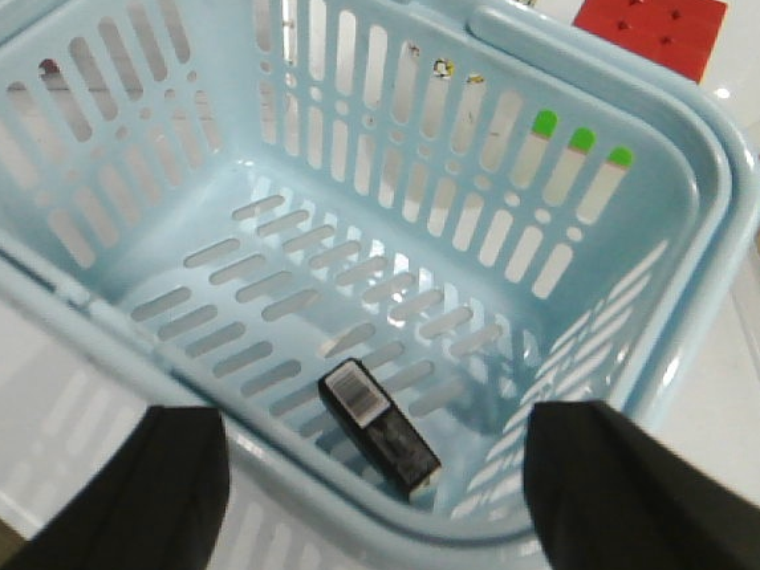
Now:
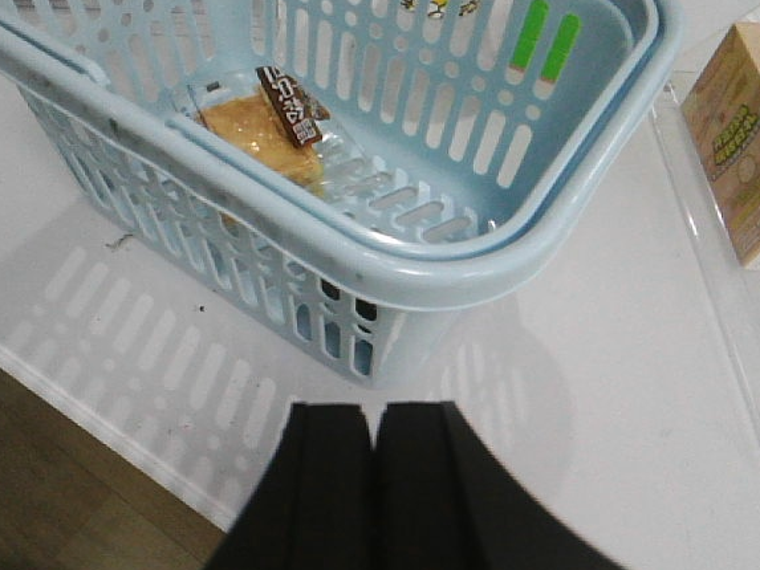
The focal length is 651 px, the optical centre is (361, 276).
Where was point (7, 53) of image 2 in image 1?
out of view
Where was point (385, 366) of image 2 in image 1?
hidden
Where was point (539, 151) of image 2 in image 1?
[581, 270]
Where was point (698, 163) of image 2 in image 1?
[755, 252]
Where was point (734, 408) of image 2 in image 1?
out of view
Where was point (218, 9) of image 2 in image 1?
[225, 101]
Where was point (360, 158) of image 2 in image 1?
[380, 256]
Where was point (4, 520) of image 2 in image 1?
hidden
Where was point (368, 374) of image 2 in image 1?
hidden
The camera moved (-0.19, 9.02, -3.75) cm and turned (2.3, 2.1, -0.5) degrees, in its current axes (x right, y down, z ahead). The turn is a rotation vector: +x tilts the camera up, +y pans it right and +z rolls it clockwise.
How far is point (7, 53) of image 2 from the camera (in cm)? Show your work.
Same point in image 1: out of view, so can't triangulate
Estimated depth ≈ 25.7 cm
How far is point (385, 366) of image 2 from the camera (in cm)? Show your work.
Same point in image 1: hidden, so can't triangulate
Estimated depth ≈ 34.0 cm
